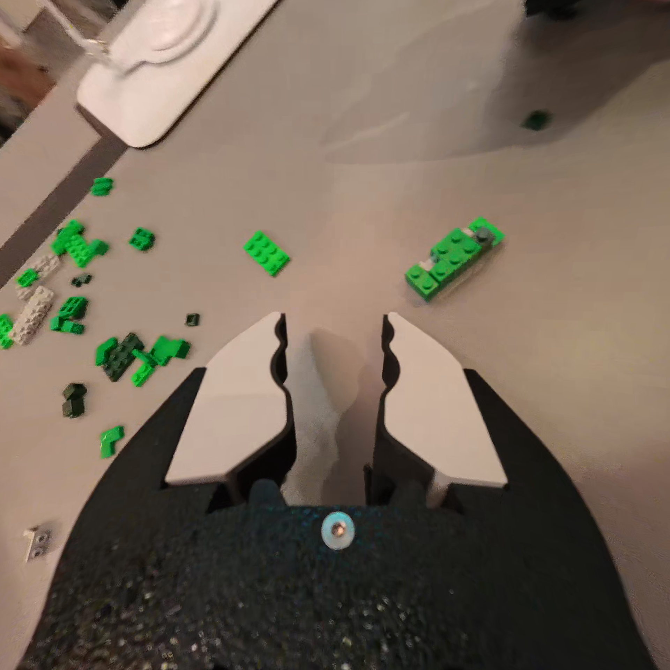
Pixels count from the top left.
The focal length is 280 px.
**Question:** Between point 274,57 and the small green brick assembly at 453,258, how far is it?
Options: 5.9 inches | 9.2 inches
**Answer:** 9.2 inches

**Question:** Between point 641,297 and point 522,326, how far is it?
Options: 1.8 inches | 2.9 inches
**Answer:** 1.8 inches

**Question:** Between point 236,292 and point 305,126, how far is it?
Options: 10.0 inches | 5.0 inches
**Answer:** 5.0 inches

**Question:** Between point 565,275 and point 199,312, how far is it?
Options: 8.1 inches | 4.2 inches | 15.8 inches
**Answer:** 8.1 inches

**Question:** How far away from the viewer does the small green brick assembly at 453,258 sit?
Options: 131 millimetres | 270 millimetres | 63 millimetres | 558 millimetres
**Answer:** 131 millimetres

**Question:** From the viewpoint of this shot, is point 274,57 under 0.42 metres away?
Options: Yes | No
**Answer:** Yes

